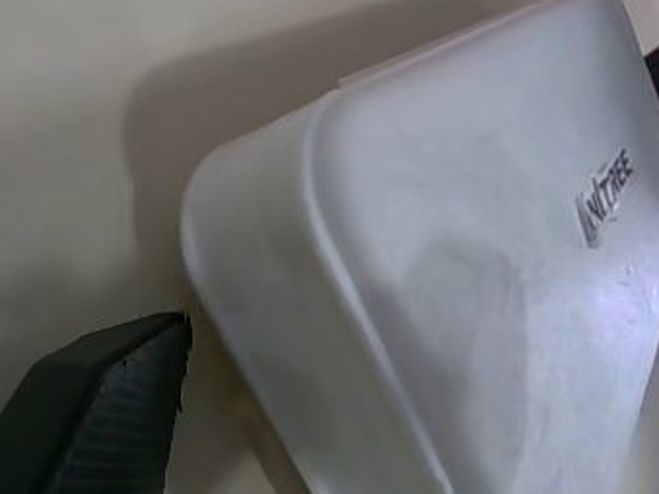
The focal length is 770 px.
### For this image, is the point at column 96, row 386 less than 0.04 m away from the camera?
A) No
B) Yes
A

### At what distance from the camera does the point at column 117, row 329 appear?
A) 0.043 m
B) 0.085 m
B

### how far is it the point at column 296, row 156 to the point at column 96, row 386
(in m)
0.033 m

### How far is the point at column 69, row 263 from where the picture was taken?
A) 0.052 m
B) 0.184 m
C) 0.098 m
C

